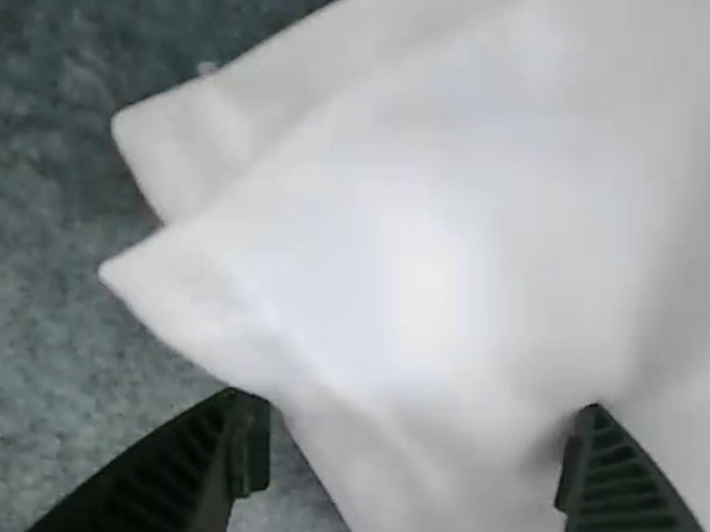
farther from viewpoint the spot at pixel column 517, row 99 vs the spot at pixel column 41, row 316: the spot at pixel column 41, row 316
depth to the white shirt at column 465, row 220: 4.1 in
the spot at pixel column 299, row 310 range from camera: 4.5 in
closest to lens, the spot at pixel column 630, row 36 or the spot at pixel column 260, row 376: the spot at pixel column 630, row 36
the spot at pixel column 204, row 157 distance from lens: 4.0 in
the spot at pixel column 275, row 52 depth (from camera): 3.7 in
